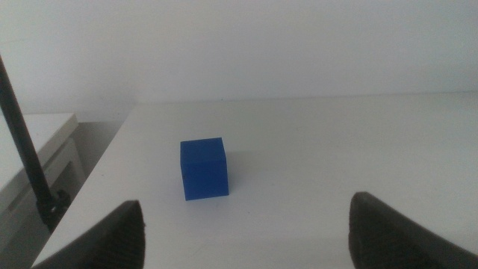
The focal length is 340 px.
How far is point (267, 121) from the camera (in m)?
0.56
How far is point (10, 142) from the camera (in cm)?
52.5
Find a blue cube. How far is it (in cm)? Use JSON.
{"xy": [205, 168], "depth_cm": 36.1}
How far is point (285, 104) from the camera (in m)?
0.62
